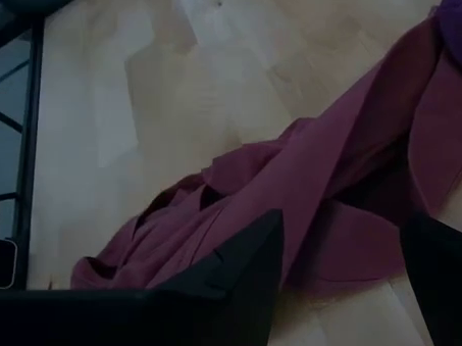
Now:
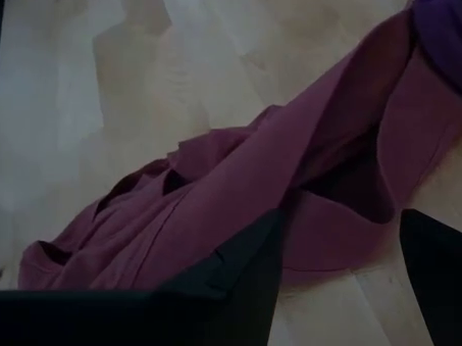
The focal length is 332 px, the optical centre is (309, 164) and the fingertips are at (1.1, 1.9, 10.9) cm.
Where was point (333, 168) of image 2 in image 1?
[365, 178]
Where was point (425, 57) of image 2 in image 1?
[453, 63]
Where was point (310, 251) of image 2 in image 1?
[345, 262]
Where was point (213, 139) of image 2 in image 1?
[245, 154]
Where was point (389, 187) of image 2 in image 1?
[422, 194]
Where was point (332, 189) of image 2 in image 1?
[366, 199]
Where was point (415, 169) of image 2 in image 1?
[448, 176]
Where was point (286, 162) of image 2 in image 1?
[320, 176]
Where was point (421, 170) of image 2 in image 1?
[454, 176]
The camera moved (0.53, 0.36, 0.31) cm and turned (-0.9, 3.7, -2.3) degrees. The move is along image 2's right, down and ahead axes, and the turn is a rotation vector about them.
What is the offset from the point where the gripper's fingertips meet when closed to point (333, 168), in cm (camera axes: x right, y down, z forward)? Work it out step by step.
In image 1: (365, 178)
Lens distortion: small
Corrected for the turn = (365, 178) rotated by (0.9, -3.7, 2.3) degrees = (343, 174)
Parallax in x = 343 - 333 = 10 px
Pixels from centre = 343 - 309 = 34 px
Depth = (focal length * move right - pixels from centre * move ahead) / parallax = (332 * 0.53 - 34 * 0.31) / 10 = (175.96 - 10.54) / 10 = 165.42 / 10 = 16.5 cm
Right of the camera = (x - centre x) * depth / focal length = (333 - 309) * 16.5 / 332 = 1.2 cm
Down from the camera = (y - centre y) * depth / focal length = (168 - 164) * 16.5 / 332 = 0.2 cm
From the fingertips = (right, down, depth) - fingertips = (1.2, 0.2, 16.5) - (1.1, 1.9, 10.9) = (0.1, -1.7, 5.6) cm
Between the fingers? no
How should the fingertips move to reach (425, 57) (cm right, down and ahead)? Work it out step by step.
In image 1: (453, 63)
Lens distortion: small
Corrected for the turn = (453, 63) rotated by (0.9, -3.7, 2.3) degrees = (433, 65)
Parallax in x = 433 - 425 = 8 px, too small to triangulate
Estimated depth ~ 17.7 cm
Right of the camera = (x - centre x) * depth / focal length = (425 - 309) * 17.7 / 332 = 6.2 cm
Down from the camera = (y - centre y) * depth / focal length = (57 - 164) * 17.7 / 332 = -5.7 cm
From the fingertips = (right, down, depth) - fingertips = (6.2, -5.7, 17.7) - (1.1, 1.9, 10.9) = (5.1, -7.6, 6.8) cm
Between the fingers? no
